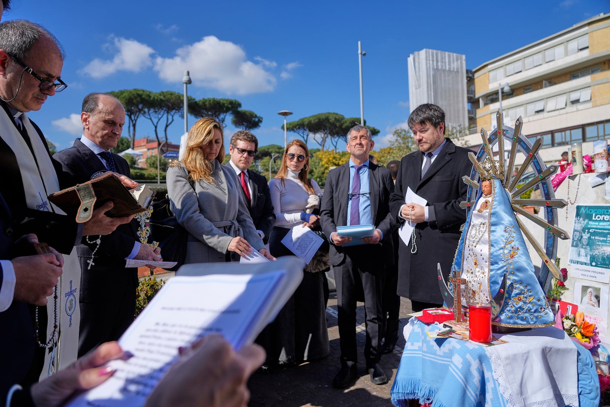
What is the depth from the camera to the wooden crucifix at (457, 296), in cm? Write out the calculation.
Edges: (453, 270), (460, 322)
Actual span across the view ~ 30.2 cm
Apparent span = sqrt((460 - 453)**2 + (322 - 270)**2) = 52 px
Focal length ~ 390 px
Distance = focal length * actual span / apparent span = 390 * 30.2 / 52 = 226.5 cm
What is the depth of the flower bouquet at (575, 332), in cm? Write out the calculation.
Edges: (557, 311), (600, 342)
Actual span across the view ~ 37.5 cm
Apparent span = sqrt((600 - 557)**2 + (342 - 311)**2) = 53 px
Distance = focal length * actual span / apparent span = 390 * 37.5 / 53 = 275.9 cm
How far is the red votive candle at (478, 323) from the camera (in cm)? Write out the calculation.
Edges: (479, 303), (480, 342)
Actual span across the view ~ 20.6 cm
Apparent span = sqrt((480 - 479)**2 + (342 - 303)**2) = 39 px
Distance = focal length * actual span / apparent span = 390 * 20.6 / 39 = 206.0 cm
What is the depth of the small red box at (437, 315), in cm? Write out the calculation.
Edges: (415, 317), (453, 314)
Actual span across the view ~ 23.2 cm
Apparent span = sqrt((453 - 415)**2 + (317 - 314)**2) = 38 px
Distance = focal length * actual span / apparent span = 390 * 23.2 / 38 = 238.1 cm
